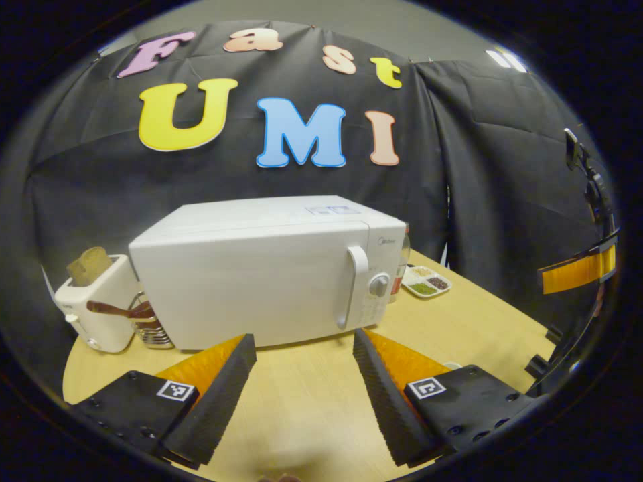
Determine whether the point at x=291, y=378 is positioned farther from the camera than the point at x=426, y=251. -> Nope.
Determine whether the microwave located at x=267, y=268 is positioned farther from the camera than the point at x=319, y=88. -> Nope.
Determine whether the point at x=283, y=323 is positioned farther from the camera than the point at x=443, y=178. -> Nope.
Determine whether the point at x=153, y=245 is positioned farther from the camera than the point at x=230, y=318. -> Nope.
